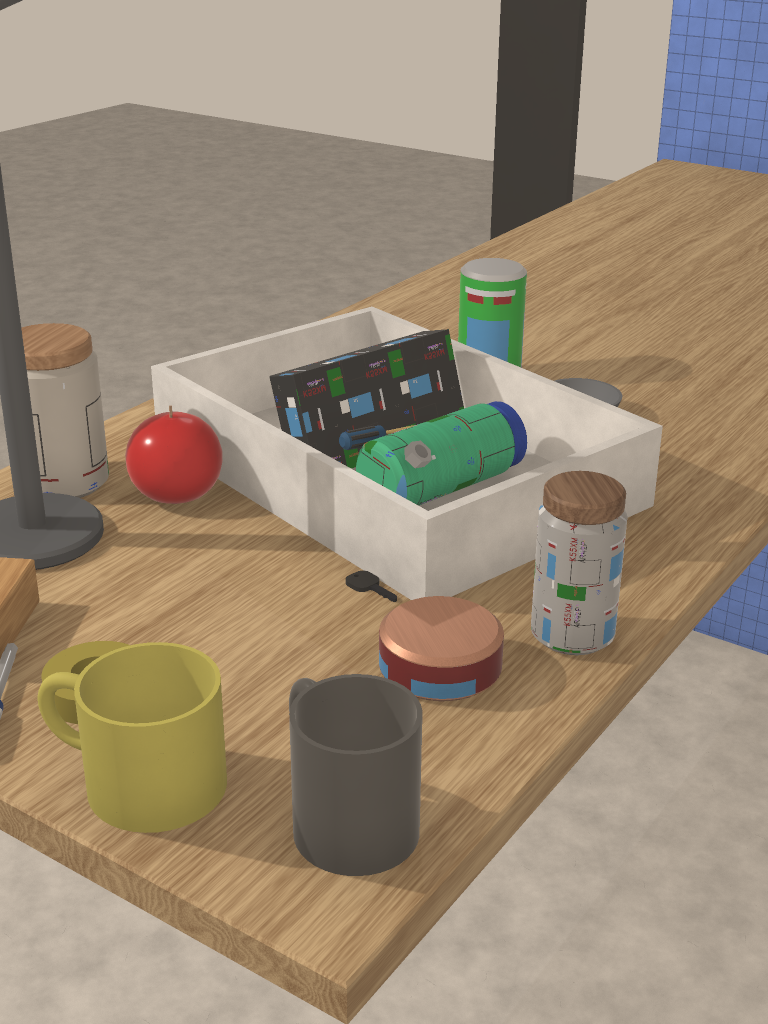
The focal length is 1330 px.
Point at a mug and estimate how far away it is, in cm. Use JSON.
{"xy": [152, 756], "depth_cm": 75.0}
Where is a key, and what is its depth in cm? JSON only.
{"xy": [367, 584], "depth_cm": 101.6}
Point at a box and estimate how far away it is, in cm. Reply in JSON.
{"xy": [369, 391], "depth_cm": 117.3}
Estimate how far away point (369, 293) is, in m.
4.363
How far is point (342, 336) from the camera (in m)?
1.339
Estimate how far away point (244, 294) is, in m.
4.346
